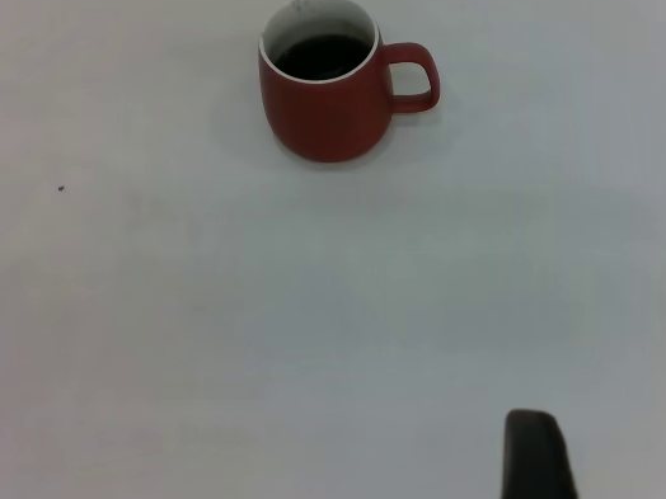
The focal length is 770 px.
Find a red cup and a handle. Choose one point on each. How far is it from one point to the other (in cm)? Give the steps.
Red cup: pixel (328, 121), depth ≈ 52.7 cm
Handle: pixel (397, 53), depth ≈ 54.1 cm
Gap across the image ≈ 6.8 cm
Depth gap = 54.1 - 52.7 = 1.4 cm
Straight-line distance = √(gap across the image² + depth gap²) = √(6.8² + 1.4²) = 6.9 cm
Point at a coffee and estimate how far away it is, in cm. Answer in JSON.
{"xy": [323, 57], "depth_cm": 58.0}
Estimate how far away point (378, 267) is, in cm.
52.8
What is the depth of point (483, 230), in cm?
54.3
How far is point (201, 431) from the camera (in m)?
0.471
